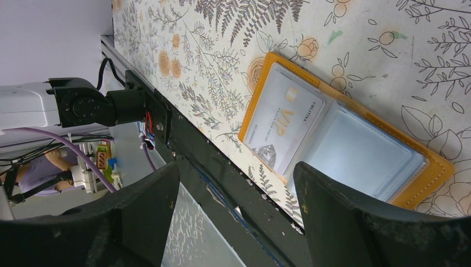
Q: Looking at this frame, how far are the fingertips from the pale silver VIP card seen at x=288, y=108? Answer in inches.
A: About 3.3in straight-line.
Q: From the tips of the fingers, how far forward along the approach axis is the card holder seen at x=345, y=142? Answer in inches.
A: Something like 1.0in.
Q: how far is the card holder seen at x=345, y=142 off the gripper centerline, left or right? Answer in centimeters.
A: 7.9cm right to line up with the card holder seen at x=345, y=142.
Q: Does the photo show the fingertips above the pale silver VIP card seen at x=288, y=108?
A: No.
